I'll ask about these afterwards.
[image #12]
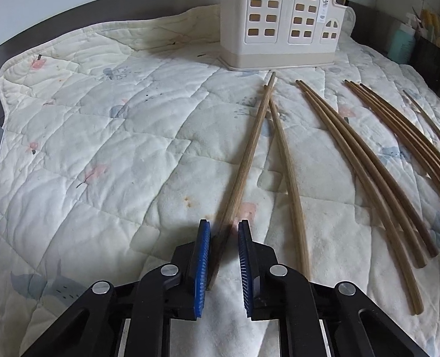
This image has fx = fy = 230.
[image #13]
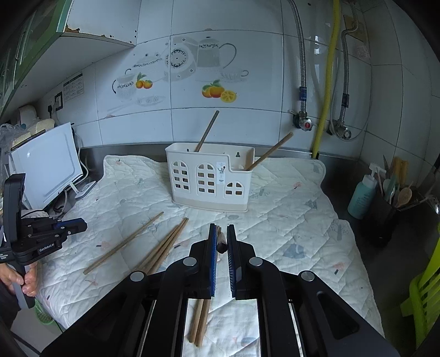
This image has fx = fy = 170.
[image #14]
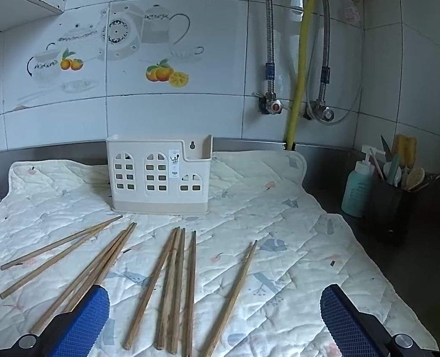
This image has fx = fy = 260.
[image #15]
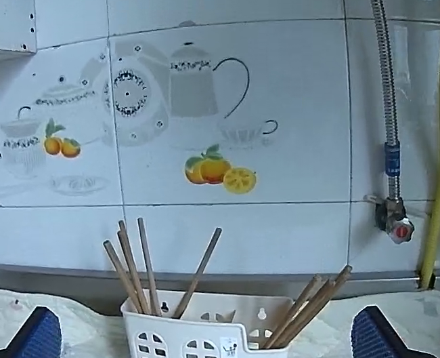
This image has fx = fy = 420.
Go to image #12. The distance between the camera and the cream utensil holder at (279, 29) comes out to 232 mm.
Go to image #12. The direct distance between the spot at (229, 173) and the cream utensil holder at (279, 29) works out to 210 mm.
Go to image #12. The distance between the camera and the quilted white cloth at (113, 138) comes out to 183 mm.
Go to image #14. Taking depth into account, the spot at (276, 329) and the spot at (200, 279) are 120 mm apart.
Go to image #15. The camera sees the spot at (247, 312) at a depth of 486 mm.
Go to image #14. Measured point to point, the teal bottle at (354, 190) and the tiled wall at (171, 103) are 467 mm apart.
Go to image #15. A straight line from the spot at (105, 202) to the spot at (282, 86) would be 313 mm long.
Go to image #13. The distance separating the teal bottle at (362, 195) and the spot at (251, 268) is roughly 460 mm.
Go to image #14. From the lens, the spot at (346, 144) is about 675 mm away.
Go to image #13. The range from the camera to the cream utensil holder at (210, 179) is 367 mm.
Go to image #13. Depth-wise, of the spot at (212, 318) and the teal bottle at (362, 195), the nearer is the spot at (212, 318).
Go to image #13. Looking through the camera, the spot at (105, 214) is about 372 mm away.
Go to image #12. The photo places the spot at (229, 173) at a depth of 158 mm.
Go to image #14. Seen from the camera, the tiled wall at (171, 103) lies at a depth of 600 mm.
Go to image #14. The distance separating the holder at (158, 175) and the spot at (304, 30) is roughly 451 mm.
